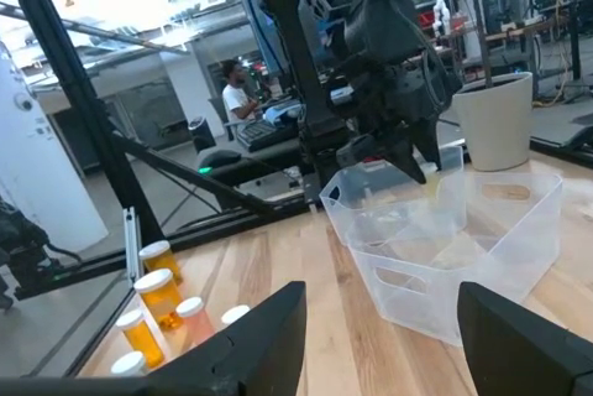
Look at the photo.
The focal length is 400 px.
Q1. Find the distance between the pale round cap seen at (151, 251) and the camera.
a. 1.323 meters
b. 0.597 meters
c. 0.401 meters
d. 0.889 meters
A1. b.

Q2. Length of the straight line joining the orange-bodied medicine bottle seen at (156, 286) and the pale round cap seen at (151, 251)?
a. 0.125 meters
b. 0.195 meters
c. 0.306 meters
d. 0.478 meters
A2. a.

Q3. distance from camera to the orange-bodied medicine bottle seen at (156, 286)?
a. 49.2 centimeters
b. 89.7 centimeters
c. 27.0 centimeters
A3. a.

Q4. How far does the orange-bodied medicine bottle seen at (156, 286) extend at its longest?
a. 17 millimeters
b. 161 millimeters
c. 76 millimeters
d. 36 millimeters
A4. c.

